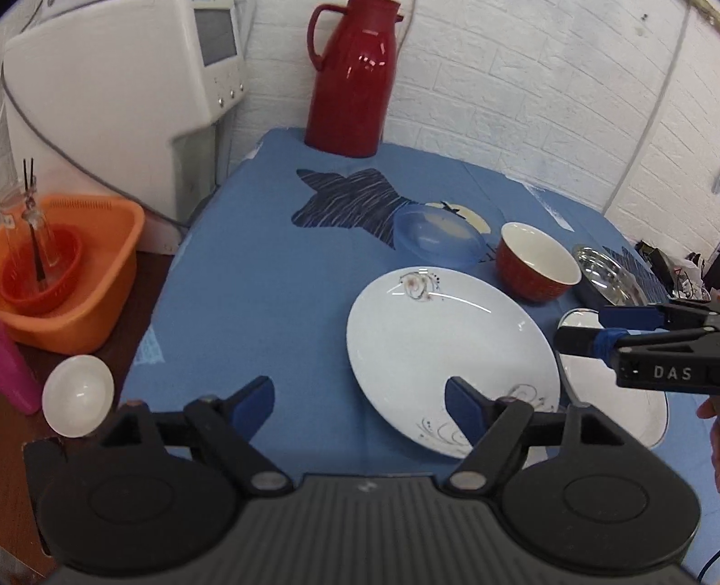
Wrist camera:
Question: The flowered white plate @ 451,357 is how far from the camera? (Unit: cm)
Answer: It's roughly 27.6 cm from the lens.

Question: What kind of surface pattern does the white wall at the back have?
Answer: The wall has a brick pattern painted white.

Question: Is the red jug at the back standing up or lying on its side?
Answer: Standing upright

Question: The flowered white plate @ 451,357 is how far from the spot at 595,115? (Unit: cm)
Answer: Looks like 74.8 cm.

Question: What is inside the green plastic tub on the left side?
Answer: The tub on the left is orange, not green, and it holds a smaller red-orange bowl and a clear bottle with dark sticks.

